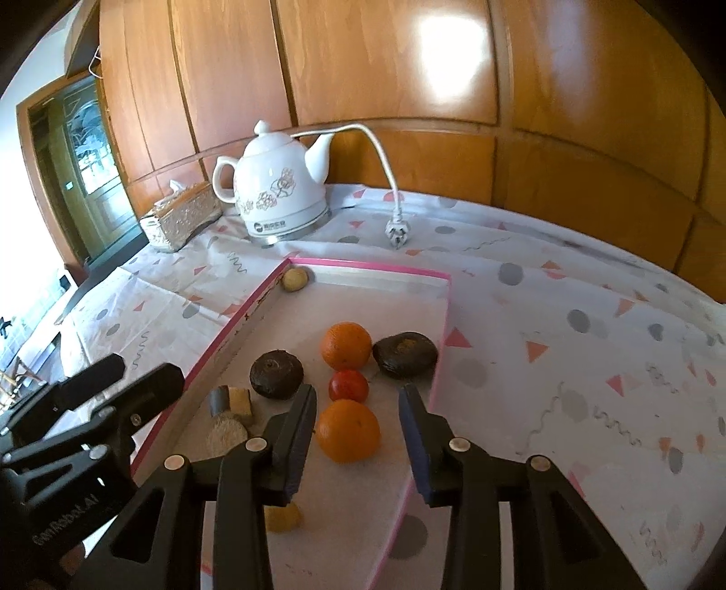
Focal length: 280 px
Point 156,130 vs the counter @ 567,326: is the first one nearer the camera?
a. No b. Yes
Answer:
a
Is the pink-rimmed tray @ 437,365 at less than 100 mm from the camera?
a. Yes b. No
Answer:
b
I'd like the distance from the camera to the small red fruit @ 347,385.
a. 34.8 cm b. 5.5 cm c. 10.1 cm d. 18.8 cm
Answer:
d
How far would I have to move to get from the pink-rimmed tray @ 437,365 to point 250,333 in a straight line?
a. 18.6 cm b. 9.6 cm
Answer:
a
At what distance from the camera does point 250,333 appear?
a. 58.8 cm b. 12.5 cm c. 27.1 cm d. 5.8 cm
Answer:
c
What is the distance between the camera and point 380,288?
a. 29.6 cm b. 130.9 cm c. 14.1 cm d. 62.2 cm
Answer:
a
